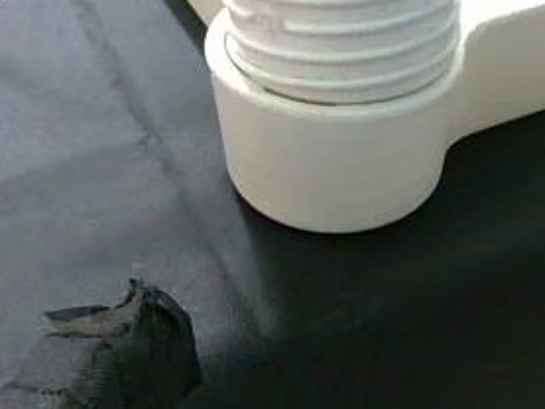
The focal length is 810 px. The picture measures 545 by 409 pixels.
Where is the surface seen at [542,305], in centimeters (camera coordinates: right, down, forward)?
(7.1, 2.7, 20.3)

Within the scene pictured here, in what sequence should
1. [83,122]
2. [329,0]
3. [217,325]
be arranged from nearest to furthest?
1. [329,0]
2. [217,325]
3. [83,122]

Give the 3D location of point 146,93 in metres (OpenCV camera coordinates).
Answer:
(-0.036, -0.032, 0.246)

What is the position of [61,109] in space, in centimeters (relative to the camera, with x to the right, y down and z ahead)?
(-6.0, -2.7, 24.3)

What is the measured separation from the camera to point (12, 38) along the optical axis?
0.27 m

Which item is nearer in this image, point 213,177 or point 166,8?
point 213,177

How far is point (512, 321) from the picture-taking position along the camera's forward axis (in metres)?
0.20

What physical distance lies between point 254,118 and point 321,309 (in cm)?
4.6

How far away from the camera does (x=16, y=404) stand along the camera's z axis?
7.6cm

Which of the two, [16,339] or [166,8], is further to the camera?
[166,8]

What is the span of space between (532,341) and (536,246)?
0.095 feet

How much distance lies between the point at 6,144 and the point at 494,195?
13.3cm

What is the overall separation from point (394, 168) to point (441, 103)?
0.059 feet

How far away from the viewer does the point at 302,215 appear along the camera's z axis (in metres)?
0.19

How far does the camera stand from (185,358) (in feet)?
0.34

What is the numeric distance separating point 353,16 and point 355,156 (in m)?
0.03

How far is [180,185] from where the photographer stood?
0.712ft

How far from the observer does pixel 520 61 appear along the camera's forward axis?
21.0 cm

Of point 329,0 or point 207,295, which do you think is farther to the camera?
point 207,295

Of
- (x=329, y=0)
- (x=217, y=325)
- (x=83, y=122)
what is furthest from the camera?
(x=83, y=122)

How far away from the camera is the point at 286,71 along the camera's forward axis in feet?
0.53

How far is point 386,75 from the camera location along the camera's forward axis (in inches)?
6.33

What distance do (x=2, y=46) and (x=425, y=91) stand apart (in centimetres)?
15.3
